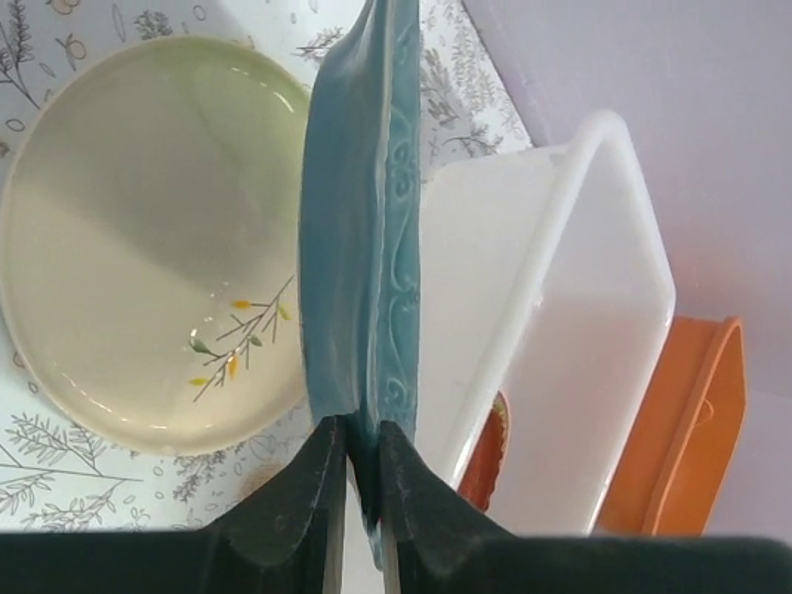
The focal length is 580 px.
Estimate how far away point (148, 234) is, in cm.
28.2
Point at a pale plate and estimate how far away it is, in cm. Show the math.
Location: (147, 221)
Edges: (147, 450), (154, 42)
Span in the image = sqrt((154 - 147)^2 + (450 - 42)^2) = 408 px
Actual span ≈ 19.8 cm
Distance from the camera = focal length * actual span / span in the image = 580 * 19.8 / 408 = 28.1 cm
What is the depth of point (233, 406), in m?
0.349
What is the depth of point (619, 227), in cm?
43.4
